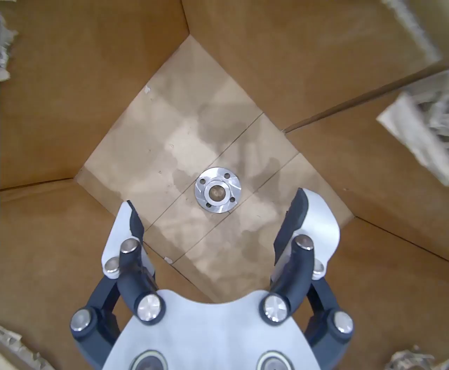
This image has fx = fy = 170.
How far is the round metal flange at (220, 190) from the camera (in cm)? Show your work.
Real size ~ 5.7 cm
Opposite edges: (194, 190), (240, 190)
Size in the image = 240 - 194 = 46 px
Distance = focal length * real size / size in the image = 170 * 5.7 / 46 = 21.1 cm
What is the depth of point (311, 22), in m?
0.068
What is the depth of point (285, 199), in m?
0.213
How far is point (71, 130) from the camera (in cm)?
14.7
